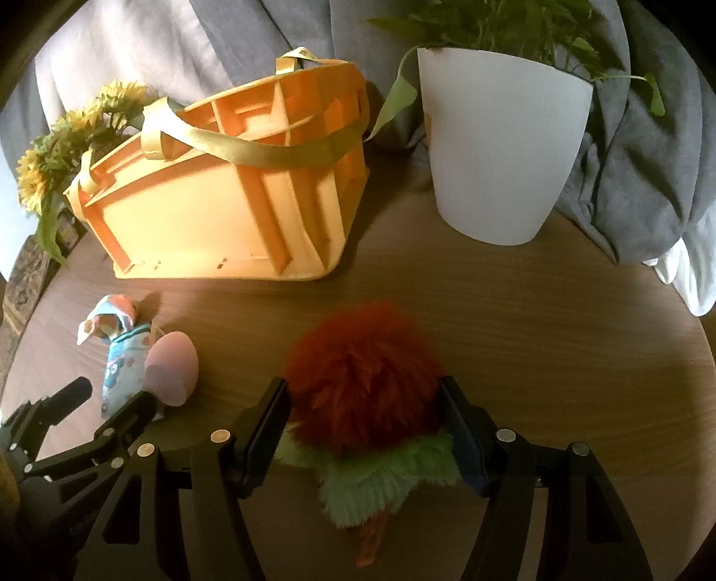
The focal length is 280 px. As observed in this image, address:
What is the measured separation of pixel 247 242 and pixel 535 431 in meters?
0.225

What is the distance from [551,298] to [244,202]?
0.743 ft

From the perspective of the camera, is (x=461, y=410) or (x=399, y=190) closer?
(x=461, y=410)

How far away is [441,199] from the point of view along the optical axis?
225mm

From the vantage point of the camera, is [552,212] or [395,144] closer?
[552,212]

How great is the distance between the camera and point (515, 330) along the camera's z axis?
0.160m

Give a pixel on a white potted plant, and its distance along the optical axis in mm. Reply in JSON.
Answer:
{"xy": [501, 148], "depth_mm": 140}

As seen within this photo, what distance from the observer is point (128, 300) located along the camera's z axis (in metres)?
0.180

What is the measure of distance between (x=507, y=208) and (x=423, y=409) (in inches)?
6.53

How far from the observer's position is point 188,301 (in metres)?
0.202

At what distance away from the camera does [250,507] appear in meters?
0.107

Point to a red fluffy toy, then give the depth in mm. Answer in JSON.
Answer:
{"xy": [363, 380], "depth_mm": 96}

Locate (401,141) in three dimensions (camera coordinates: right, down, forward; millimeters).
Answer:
(49, -211, 303)

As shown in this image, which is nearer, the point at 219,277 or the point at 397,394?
the point at 397,394

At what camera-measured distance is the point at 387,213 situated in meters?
0.248

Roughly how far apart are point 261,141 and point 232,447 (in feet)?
0.438

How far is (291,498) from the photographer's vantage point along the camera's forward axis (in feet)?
0.365

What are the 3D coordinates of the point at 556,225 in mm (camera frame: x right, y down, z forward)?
(201, -85, 226)

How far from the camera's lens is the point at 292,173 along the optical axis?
0.462 feet
